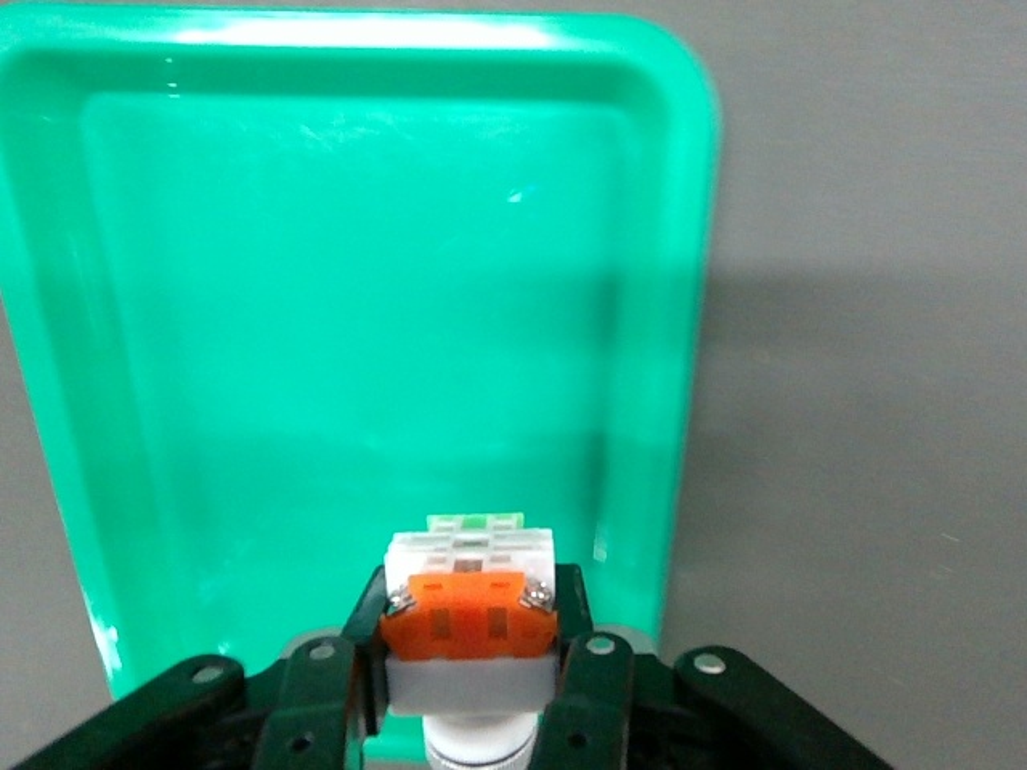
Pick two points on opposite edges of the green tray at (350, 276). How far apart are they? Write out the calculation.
Real size ≈ 26.6 cm
Opposite edges: (18, 349), (694, 349)
Size in the image = 694 - 18 = 676 px
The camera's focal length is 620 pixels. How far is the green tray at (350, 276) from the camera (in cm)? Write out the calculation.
Distance from the camera = focal length · real size / size in the image = 620 · 26.6 / 676 = 24.4 cm
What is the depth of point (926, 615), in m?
0.303
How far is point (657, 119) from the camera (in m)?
0.213
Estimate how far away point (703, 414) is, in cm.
27.3
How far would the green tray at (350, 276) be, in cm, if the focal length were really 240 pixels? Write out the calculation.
Distance from the camera = focal length · real size / size in the image = 240 · 26.6 / 676 = 9.4 cm
